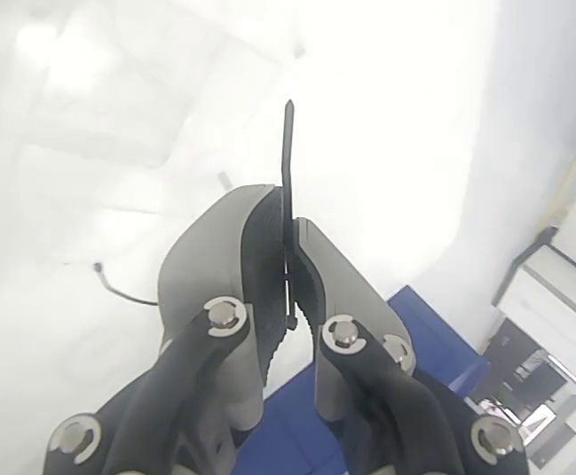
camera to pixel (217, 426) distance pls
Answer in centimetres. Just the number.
8.5
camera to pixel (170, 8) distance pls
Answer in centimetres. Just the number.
19.0
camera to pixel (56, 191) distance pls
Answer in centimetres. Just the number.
21.7
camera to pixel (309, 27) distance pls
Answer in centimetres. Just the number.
24.0
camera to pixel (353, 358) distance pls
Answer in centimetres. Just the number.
8.5
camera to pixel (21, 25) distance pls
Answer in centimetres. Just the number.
16.0
